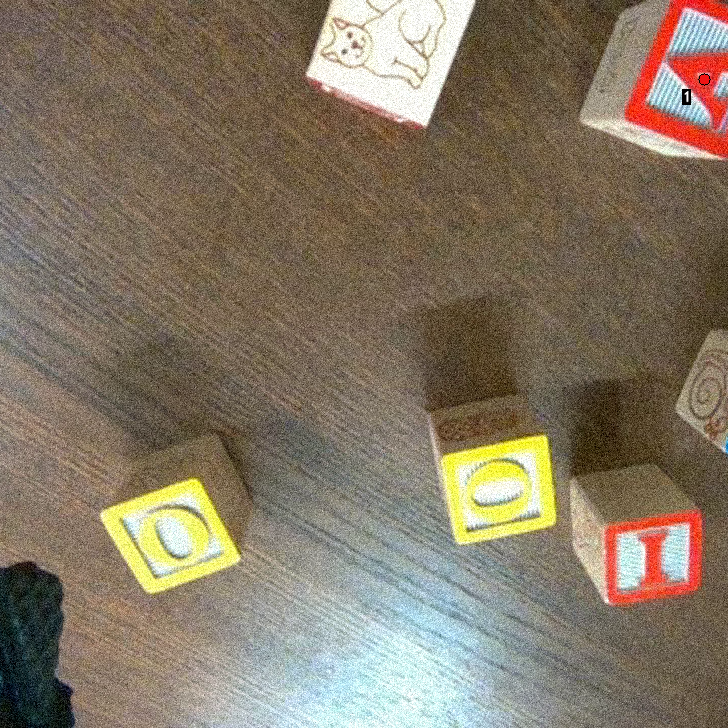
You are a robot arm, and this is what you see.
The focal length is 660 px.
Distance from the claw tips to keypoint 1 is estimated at 14.1 cm.
